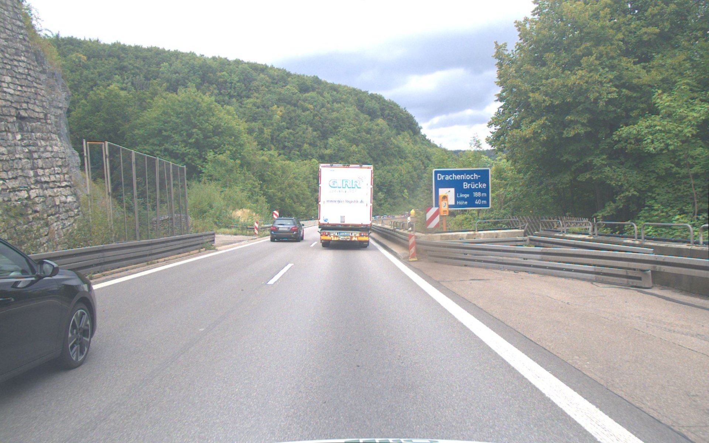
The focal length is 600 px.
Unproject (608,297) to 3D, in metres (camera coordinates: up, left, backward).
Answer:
(-1.41, -4.62, -11.11)

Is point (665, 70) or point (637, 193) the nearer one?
point (665, 70)

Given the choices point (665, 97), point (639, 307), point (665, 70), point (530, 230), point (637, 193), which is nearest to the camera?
point (639, 307)

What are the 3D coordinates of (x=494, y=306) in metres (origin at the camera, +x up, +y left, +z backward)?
(-1.50, -2.36, -10.50)

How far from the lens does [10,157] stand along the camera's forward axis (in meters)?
14.2

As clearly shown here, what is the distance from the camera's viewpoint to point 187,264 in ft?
59.5

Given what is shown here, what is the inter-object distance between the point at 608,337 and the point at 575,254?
7287mm

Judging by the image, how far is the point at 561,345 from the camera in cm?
722

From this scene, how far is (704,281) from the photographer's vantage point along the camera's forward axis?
436 inches

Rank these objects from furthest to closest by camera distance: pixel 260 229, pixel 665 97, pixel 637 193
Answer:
pixel 260 229, pixel 637 193, pixel 665 97

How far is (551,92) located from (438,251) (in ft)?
22.1

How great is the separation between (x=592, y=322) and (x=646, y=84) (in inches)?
562

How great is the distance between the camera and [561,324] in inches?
340

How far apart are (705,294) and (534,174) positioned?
19.4 meters

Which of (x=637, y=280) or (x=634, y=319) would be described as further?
(x=637, y=280)

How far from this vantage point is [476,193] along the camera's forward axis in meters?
30.9

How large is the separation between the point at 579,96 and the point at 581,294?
46.7 feet

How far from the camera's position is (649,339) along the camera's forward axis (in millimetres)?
7472

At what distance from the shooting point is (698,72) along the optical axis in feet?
68.3

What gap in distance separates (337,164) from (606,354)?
21.5m

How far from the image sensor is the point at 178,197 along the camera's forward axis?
25794mm

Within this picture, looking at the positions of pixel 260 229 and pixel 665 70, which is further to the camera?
pixel 260 229

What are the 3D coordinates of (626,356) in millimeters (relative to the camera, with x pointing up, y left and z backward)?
(-1459, -2953, -6606)
